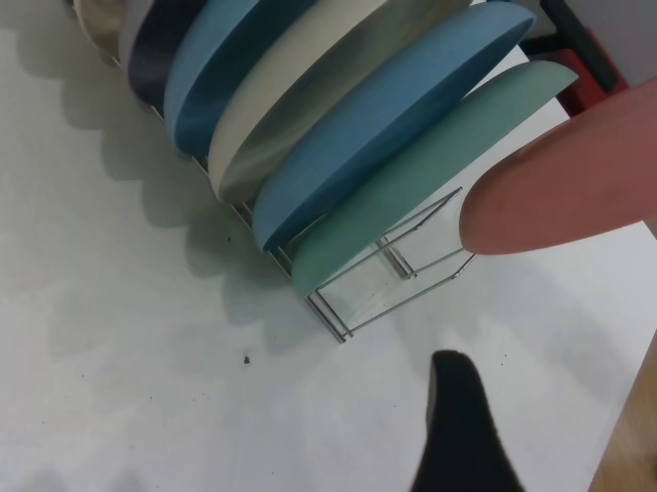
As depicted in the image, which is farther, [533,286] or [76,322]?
[533,286]

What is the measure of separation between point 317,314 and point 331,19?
0.20 meters

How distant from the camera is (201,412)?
34.7 cm

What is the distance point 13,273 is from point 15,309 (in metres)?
0.02

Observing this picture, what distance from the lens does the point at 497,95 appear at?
0.914ft

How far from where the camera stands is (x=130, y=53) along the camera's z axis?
294 mm

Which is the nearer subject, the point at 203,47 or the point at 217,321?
the point at 203,47

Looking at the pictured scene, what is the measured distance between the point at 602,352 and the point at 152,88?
1.503 ft

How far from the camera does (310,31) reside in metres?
0.26

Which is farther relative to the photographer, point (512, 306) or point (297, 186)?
point (512, 306)

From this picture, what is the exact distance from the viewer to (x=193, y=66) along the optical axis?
0.922 feet

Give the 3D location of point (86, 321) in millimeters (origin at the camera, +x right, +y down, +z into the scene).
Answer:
(-129, 35, 329)

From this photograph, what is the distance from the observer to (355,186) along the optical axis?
0.32 metres

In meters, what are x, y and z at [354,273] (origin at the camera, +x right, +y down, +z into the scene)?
(0.014, 0.014, 0.446)

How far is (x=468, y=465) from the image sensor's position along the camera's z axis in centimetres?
8.6

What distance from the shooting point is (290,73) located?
270 millimetres

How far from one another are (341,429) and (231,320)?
9.8 centimetres

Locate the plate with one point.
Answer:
[575,185]
